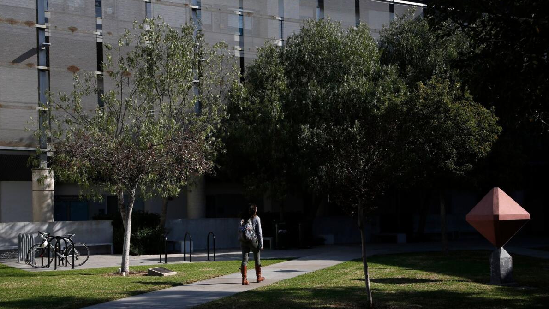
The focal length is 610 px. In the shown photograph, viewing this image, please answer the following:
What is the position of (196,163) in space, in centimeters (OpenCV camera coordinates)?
(-222, 27, 1724)

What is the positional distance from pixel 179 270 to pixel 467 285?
7.43 meters

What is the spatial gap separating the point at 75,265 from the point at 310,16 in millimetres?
20656

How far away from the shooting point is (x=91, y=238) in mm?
24163

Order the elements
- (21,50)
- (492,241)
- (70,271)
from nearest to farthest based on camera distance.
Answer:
(492,241) < (70,271) < (21,50)

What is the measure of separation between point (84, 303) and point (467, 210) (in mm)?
31935

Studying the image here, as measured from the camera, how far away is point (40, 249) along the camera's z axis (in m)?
20.0

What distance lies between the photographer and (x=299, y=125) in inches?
957

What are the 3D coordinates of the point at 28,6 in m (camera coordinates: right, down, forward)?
(-11.38, -6.83, 28.02)

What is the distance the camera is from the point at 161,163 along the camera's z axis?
52.0ft

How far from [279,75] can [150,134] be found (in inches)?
382

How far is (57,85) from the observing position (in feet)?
92.7

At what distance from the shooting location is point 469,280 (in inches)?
536

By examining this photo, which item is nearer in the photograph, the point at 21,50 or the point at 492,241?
the point at 492,241

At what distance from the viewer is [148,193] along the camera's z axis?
1786cm

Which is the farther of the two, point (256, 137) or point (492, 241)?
point (256, 137)

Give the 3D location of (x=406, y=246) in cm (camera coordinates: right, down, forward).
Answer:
(571, 400, 2620)

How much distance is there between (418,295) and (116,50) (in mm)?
11984

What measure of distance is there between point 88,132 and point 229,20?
57.3 feet

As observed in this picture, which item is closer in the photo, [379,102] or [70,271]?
[70,271]

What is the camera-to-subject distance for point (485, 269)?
15.9 m

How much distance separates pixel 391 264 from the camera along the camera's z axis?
58.4ft

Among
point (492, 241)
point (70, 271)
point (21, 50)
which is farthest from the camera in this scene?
point (21, 50)
